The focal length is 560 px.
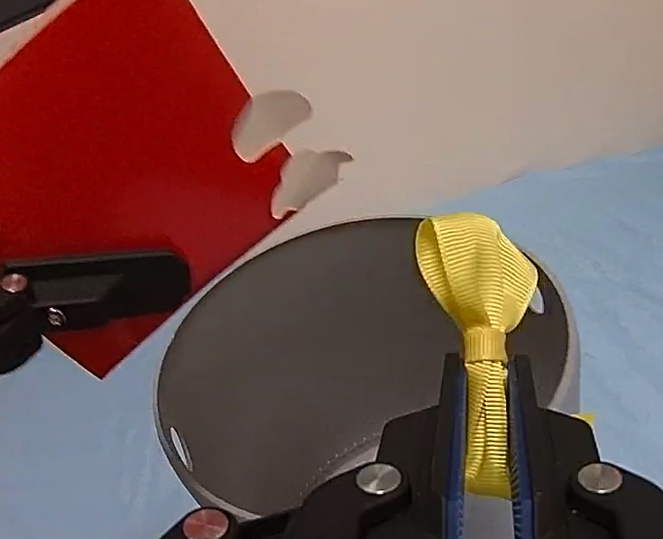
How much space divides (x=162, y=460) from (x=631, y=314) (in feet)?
1.947

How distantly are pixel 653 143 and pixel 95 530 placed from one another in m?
1.139

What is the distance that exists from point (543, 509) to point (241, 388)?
31.6 centimetres

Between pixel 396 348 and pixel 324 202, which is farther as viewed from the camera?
pixel 324 202

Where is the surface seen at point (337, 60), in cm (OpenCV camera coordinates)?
(-0.1, -32.3, 83.3)

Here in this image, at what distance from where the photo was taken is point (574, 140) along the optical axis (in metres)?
0.932

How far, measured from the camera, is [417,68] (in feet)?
2.782

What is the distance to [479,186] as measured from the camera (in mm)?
966

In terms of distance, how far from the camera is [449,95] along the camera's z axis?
0.874 metres

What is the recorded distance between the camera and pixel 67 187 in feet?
0.434

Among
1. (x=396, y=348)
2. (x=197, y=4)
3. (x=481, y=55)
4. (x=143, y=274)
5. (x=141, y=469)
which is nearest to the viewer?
(x=143, y=274)

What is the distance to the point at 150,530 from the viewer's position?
1.748 ft

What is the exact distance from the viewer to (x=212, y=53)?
0.133m

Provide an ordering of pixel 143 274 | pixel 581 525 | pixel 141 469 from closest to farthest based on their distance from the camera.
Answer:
pixel 581 525
pixel 143 274
pixel 141 469

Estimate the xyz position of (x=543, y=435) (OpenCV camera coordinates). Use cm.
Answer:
(3.6, 3.0, 8.9)

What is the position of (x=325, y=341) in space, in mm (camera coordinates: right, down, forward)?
(-6, 53, 411)

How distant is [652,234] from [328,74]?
22.03 inches

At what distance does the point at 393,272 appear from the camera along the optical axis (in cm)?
37.9

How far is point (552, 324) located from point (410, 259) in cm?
11.7

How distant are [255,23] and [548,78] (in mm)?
507

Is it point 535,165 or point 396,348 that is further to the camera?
point 535,165

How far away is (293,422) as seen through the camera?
431 millimetres

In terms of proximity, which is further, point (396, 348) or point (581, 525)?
point (396, 348)
